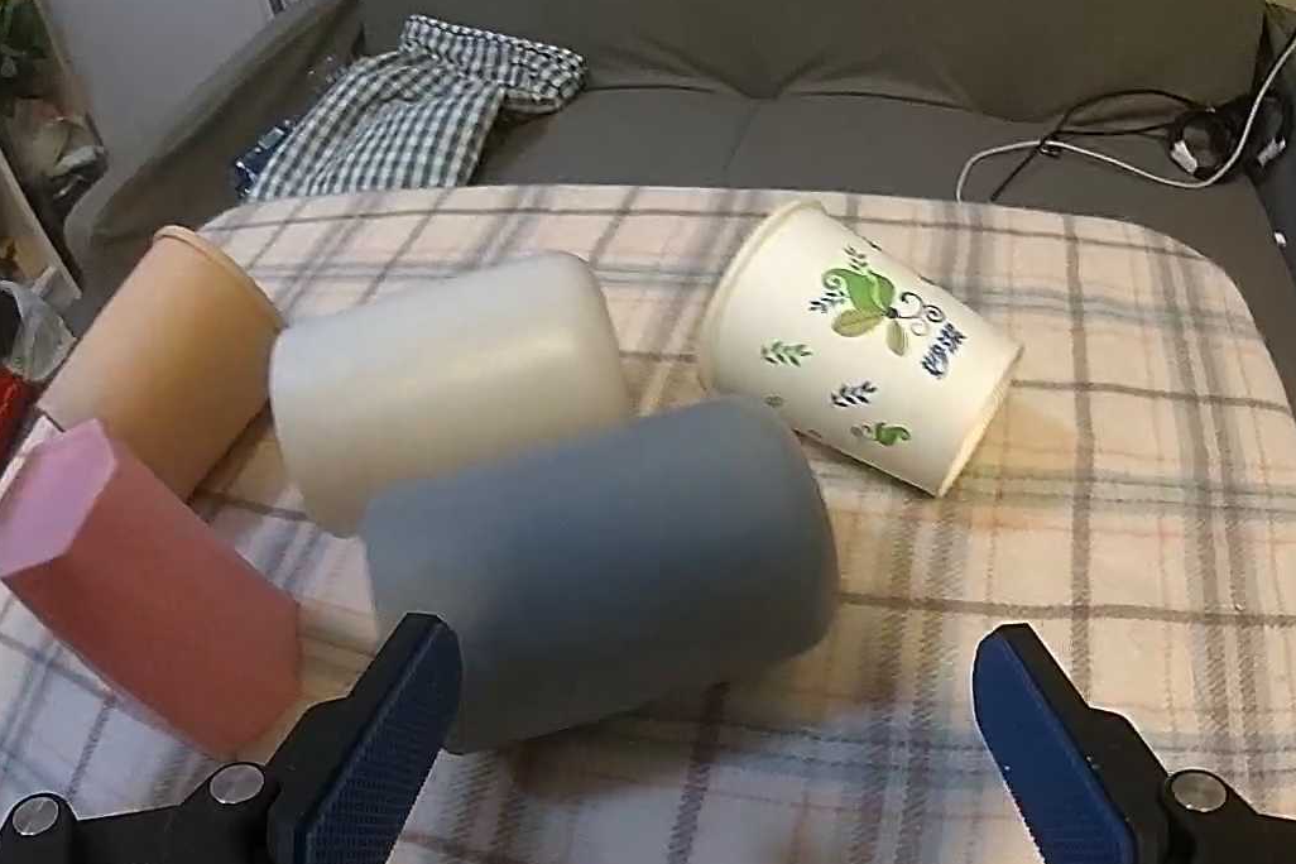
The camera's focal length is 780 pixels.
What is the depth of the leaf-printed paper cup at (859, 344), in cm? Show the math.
Real span: about 8.6 cm
Endpoints: (723, 276), (995, 413)
Span in pixels = sqrt((995 - 723)^2 + (413 - 276)^2) = 305 px
Depth = focal length * real span / span in pixels = 780 * 8.6 / 305 = 22.0 cm
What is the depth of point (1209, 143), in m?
0.701
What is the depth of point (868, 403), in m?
0.212
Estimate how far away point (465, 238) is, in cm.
35.8
